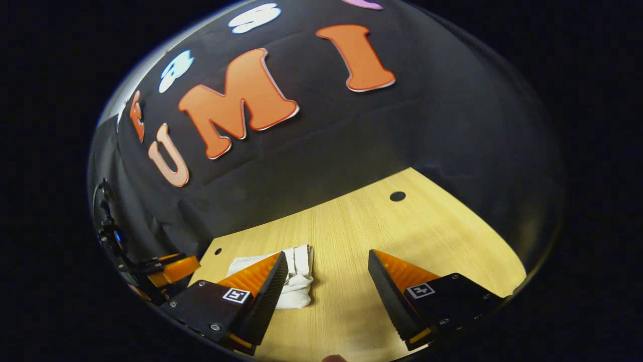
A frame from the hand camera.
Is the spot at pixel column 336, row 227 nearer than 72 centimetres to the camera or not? yes
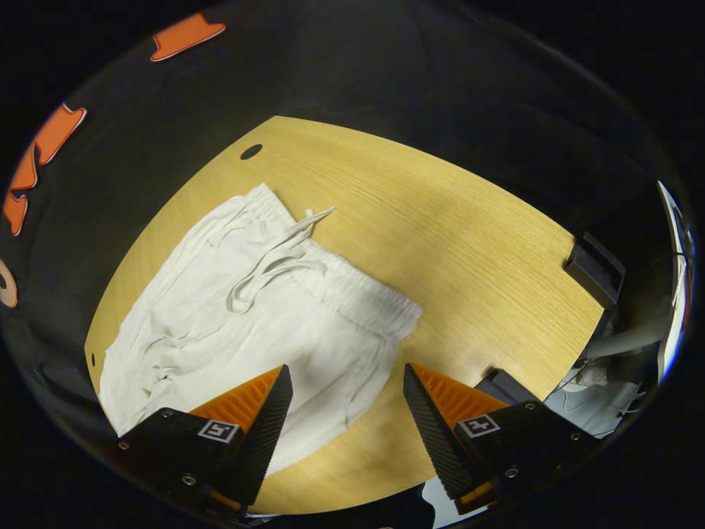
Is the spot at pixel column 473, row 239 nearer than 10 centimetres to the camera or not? no
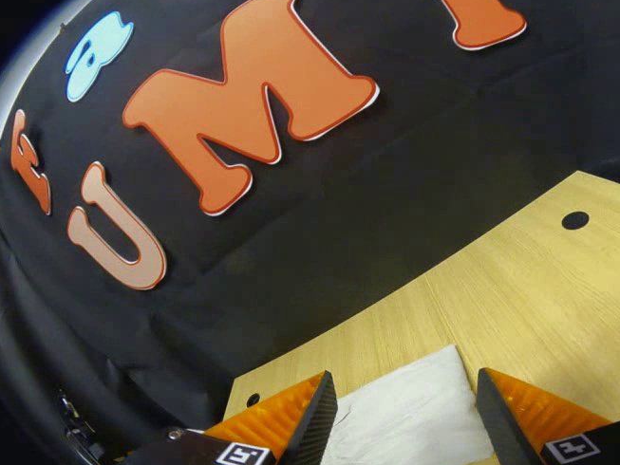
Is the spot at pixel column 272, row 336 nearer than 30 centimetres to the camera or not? no
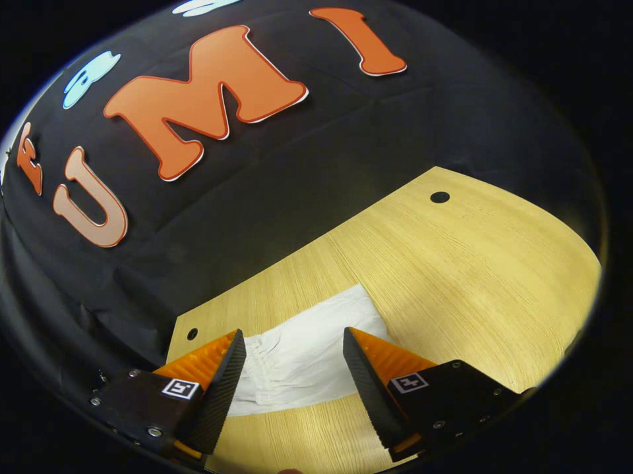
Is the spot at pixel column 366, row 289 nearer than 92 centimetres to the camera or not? yes
